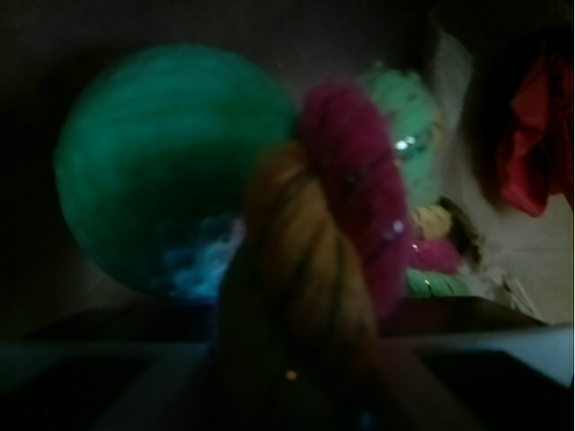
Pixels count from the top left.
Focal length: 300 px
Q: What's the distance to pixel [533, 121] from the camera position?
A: 5.8cm
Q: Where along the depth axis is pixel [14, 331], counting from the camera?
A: 6.7cm
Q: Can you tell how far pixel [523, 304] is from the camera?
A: 8.0cm
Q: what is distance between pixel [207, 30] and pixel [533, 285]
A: 11.4cm
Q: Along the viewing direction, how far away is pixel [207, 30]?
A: 6.6cm
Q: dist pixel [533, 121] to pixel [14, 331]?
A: 12.9cm
